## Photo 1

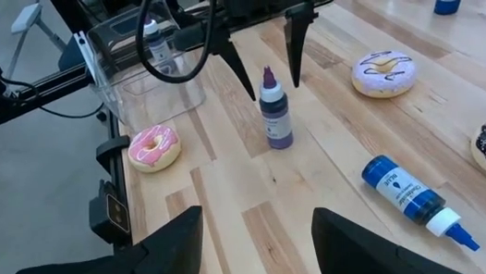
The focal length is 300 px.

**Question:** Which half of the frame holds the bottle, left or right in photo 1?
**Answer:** right

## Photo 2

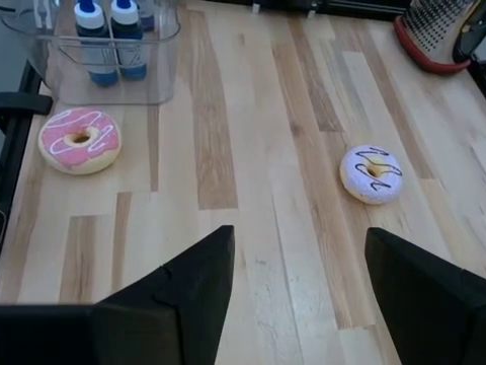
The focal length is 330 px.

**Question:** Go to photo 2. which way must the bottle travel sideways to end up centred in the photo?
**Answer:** right

